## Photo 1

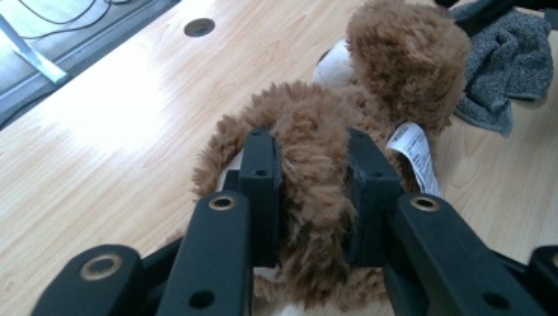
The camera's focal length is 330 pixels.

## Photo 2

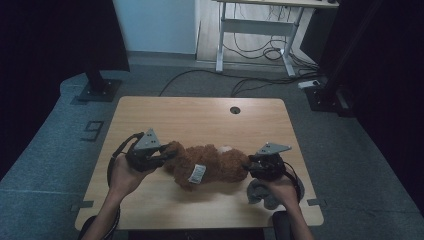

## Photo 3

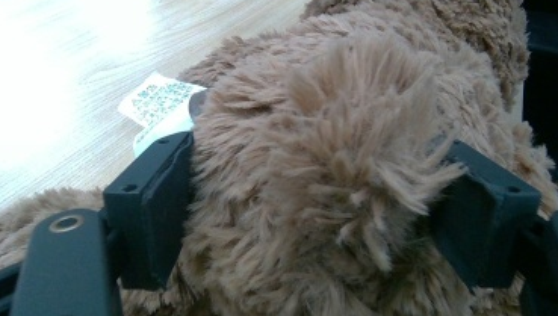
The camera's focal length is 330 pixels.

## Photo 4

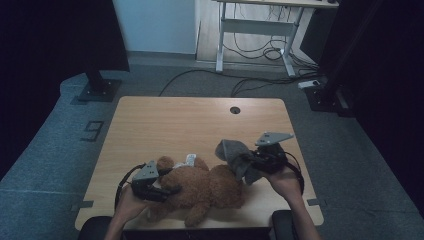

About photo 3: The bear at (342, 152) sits 79 millimetres from the camera.
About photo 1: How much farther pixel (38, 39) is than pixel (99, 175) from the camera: 1293 millimetres.
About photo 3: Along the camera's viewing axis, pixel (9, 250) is 106 millimetres out.
